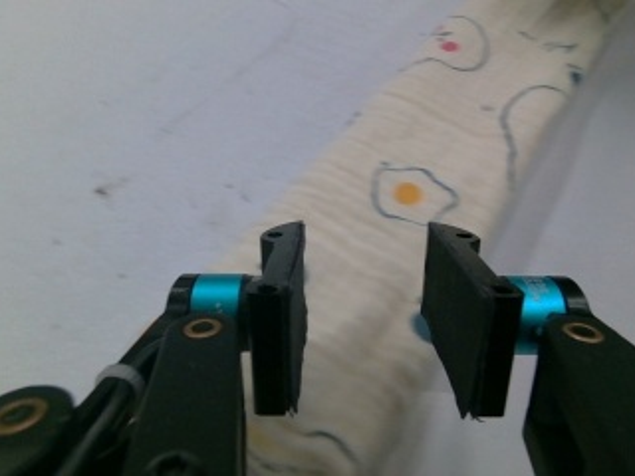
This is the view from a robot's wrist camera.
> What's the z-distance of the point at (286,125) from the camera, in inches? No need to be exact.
8 in.
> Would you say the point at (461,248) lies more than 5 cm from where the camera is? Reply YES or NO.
YES.
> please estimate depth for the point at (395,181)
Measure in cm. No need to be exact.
17 cm.
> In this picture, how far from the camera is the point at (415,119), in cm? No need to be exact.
19 cm.
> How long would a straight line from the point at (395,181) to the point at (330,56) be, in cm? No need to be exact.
11 cm.
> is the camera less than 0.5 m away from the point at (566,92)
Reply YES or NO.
YES.
